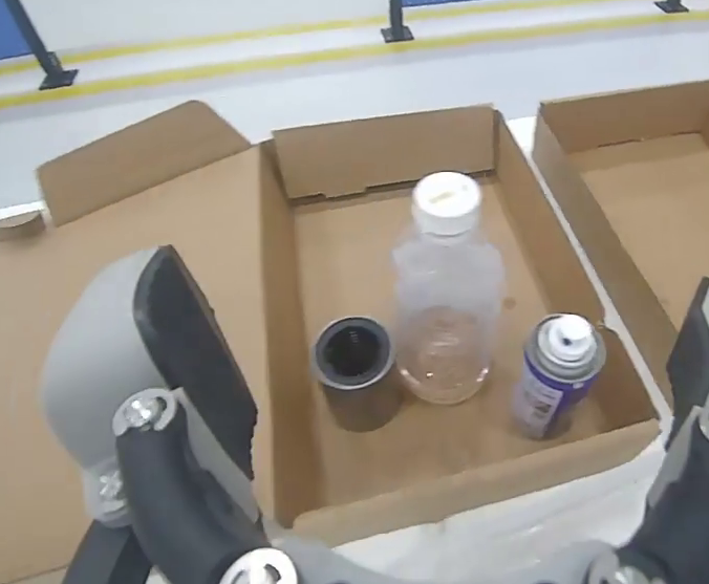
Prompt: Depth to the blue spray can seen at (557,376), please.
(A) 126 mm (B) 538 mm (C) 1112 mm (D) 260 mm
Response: D

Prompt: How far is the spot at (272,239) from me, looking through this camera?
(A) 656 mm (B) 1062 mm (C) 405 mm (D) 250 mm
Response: C

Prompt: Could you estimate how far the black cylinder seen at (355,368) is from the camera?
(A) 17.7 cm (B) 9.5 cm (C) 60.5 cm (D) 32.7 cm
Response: D

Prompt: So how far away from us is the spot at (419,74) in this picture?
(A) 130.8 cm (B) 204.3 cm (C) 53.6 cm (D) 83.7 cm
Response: B

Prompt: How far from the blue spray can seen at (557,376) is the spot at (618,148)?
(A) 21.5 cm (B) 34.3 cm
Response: B

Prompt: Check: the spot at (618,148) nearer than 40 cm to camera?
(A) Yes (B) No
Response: B

